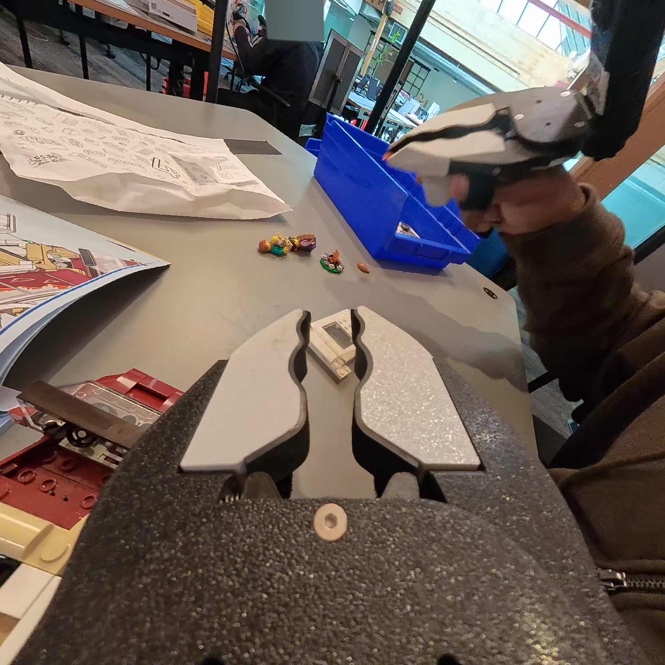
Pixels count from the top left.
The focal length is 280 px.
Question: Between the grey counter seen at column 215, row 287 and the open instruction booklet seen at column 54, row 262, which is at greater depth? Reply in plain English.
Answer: The grey counter is farther.

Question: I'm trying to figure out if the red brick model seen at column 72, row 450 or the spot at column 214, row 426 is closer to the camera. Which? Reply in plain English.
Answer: The spot at column 214, row 426 is in front.

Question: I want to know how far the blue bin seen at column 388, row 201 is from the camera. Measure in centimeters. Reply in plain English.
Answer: Its depth is about 38.4 centimeters.

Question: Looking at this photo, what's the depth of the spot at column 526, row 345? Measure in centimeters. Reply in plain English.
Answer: Maybe 235.8 centimeters.

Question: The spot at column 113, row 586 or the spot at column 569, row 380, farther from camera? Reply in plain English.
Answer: The spot at column 569, row 380 is the farther one.

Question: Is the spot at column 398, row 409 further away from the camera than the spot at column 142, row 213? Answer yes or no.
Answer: No

